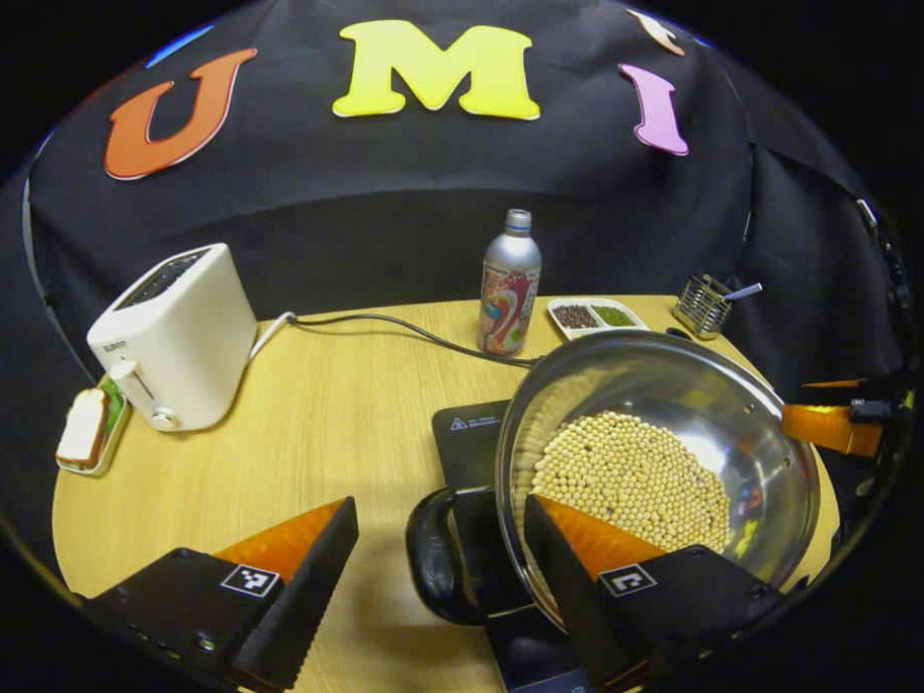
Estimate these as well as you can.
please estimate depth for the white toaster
19.9 cm.
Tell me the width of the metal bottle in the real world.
5.6 cm.
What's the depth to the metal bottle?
29.1 cm.
